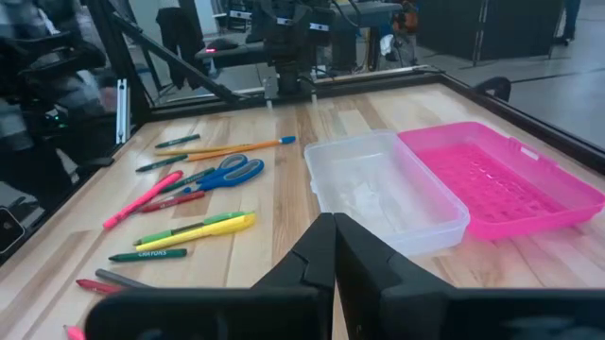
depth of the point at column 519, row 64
367.4 centimeters
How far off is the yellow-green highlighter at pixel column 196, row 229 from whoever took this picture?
35.7 centimeters
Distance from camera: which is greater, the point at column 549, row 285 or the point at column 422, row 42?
the point at column 422, row 42
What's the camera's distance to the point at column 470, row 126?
45.8 centimeters
